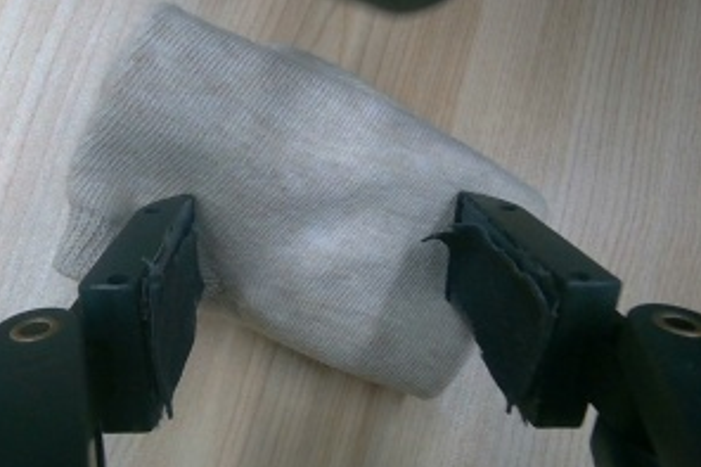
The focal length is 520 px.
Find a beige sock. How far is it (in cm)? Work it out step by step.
Location: (297, 195)
Edge pixels: (260, 325), (349, 75)
Span in the image = √((349 − 260)² + (325 − 75)²) = 265 px
Physical span ≈ 5.3 cm
Distance = focal length × physical span / span in the image = 520 × 5.3 / 265 = 10.4 cm
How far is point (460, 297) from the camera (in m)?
0.10
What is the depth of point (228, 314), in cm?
12.4
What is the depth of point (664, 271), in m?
0.13
